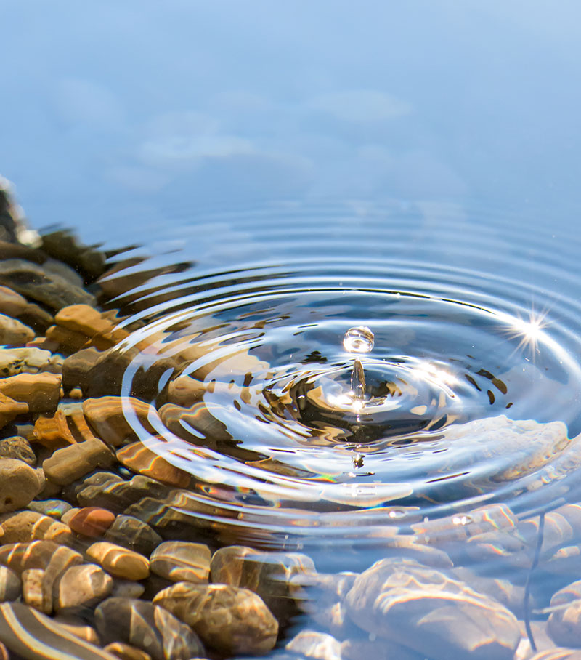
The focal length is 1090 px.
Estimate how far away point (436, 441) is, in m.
0.251
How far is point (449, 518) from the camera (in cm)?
22.7
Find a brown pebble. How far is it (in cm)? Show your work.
Location: (119, 560)
Opposite edges: (87, 548), (149, 573)
Span in pixels = √((149 - 87)² + (573 - 548)²) = 67 px
True span ≈ 1.3 cm
Depth = focal length · true span / span in pixels = 1090 · 1.3 / 67 = 21.1 cm
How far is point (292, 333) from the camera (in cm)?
30.2
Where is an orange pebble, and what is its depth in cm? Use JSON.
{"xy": [91, 521], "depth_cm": 23.0}
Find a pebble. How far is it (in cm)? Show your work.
Location: (223, 616)
Opposite edges: (159, 592), (275, 637)
Span in pixels = √((275 - 159)² + (637 - 592)²) = 124 px
True span ≈ 2.4 cm
Depth = focal length · true span / span in pixels = 1090 · 2.4 / 124 = 21.1 cm
